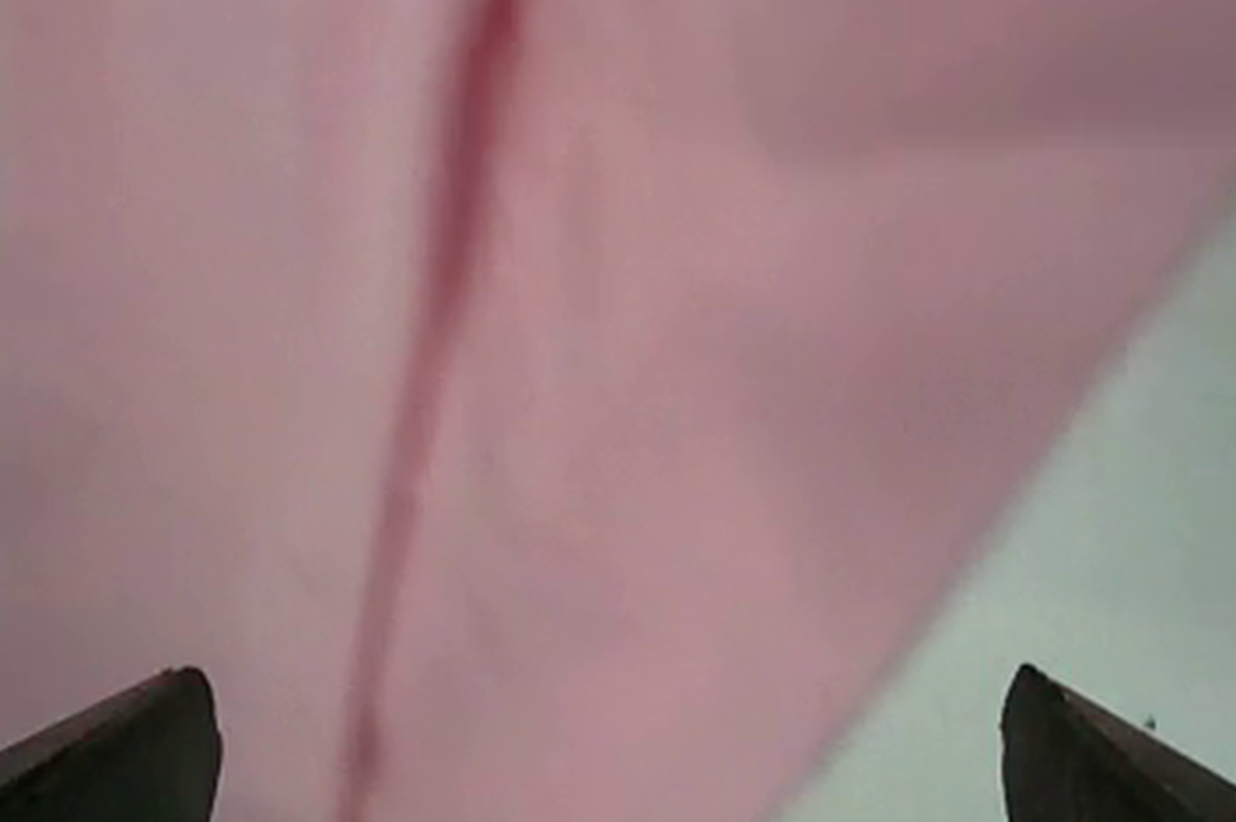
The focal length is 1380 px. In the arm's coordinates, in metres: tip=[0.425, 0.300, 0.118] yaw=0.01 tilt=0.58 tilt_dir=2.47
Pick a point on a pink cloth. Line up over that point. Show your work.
Pink cloth: at (603, 159)
Going straight down, the gripper lands at: (880, 400)
Gap right in the image ≈ -0.048 m
Gap up in the image ≈ 0.033 m
Image right, in the arm's axes = (cos(yaw), sin(yaw)) = (cos(0.01), sin(0.01)) = (1.000, 0.010)
Image up, in the arm's axes = (-sin(yaw), cos(yaw)) = (-0.010, 1.000)
Move = gap right × image right + gap up × image up = -0.048 × (1.000, 0.010) + 0.033 × (-0.010, 1.000) = (-0.048, 0.033) m
Target = tip + move = (0.425, 0.300) + (-0.048, 0.033) = (0.377, 0.333) m
Length of the move = √((-0.048)² + 0.033²) = 0.058 m
Lined up already (within 0.02 m)? 0.058 ≥ 0.02, so no
